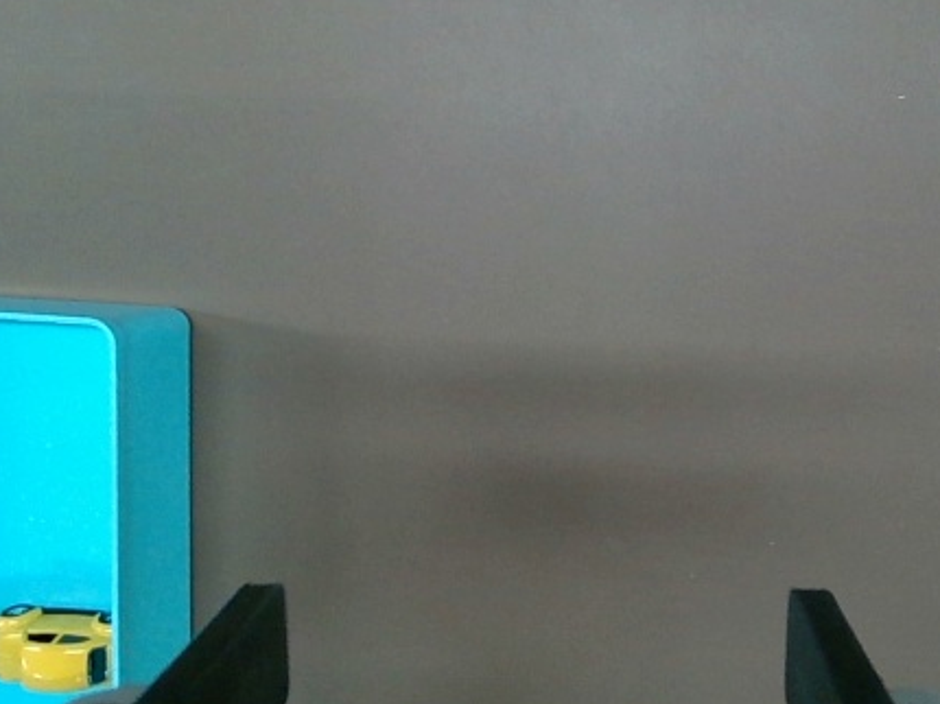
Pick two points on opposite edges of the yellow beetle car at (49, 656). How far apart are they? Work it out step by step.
Actual span ≈ 5.2 cm
Endpoints: (49, 608), (49, 691)
Span in pixels = 691 - 608 = 83 px
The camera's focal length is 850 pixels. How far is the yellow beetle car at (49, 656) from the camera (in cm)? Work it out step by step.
Distance from the camera = focal length · actual span / span in pixels = 850 · 5.2 / 83 = 53.3 cm
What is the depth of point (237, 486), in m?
0.582
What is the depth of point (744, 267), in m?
0.554
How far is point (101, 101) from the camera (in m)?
0.556
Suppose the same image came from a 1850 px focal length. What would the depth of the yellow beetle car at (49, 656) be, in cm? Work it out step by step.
Distance from the camera = focal length · actual span / span in pixels = 1850 · 5.2 / 83 = 115.9 cm
